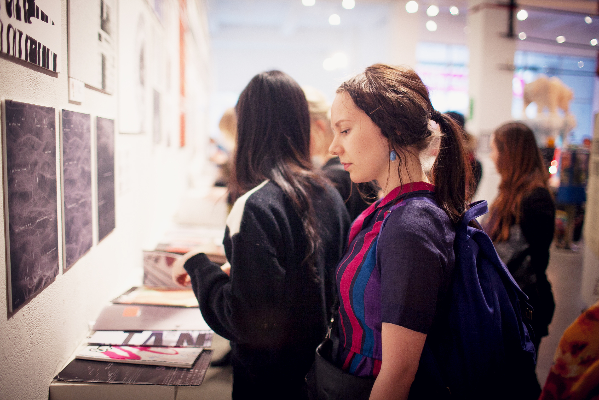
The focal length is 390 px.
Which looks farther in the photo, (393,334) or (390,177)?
(390,177)

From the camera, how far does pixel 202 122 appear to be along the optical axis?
7855 mm

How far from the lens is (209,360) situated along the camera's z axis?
4.21 ft

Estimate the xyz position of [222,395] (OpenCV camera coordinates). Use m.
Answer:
(-0.23, 0.58, 1.17)

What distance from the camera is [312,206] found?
4.07 feet

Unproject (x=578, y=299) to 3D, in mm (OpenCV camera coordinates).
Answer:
(2321, 824, 3256)

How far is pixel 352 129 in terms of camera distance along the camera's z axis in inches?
39.4

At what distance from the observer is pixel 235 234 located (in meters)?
1.08

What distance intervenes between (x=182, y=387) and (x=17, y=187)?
0.71 meters

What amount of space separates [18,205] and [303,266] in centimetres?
74

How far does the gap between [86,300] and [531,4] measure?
778cm

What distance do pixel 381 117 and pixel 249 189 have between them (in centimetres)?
52

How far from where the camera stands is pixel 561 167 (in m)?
3.59

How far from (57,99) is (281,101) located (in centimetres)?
64

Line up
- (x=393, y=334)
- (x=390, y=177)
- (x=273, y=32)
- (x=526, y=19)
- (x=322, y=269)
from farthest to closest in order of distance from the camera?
(x=273, y=32)
(x=526, y=19)
(x=322, y=269)
(x=390, y=177)
(x=393, y=334)

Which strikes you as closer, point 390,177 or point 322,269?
point 390,177

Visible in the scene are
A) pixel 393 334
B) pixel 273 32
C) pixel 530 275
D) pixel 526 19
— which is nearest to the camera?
pixel 393 334

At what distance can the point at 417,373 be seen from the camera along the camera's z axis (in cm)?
87

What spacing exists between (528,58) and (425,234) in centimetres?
1197

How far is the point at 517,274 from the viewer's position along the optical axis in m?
1.93

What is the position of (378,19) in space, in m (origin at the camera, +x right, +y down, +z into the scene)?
(1.90, -4.35, 9.42)

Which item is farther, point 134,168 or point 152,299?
point 134,168

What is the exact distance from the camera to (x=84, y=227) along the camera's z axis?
4.16ft
